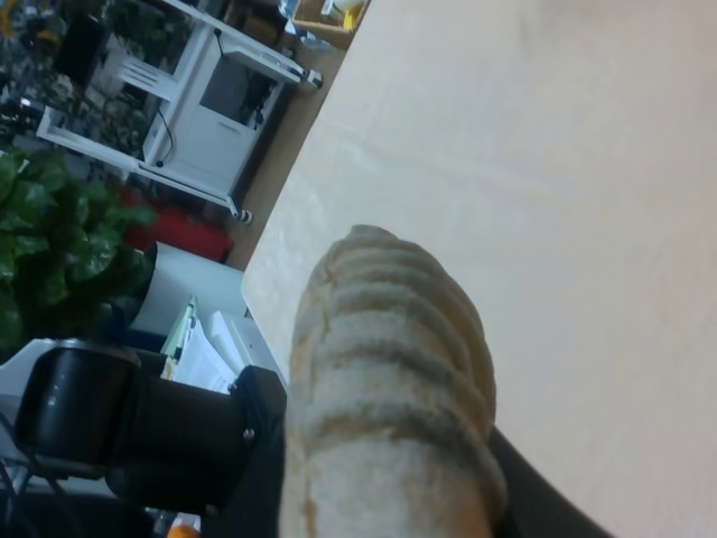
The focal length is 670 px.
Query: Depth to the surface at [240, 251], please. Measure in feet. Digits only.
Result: 11.2
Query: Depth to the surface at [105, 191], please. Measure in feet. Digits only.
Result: 10.5
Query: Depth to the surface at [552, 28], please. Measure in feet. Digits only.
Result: 1.5
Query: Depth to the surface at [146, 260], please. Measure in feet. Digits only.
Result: 9.9
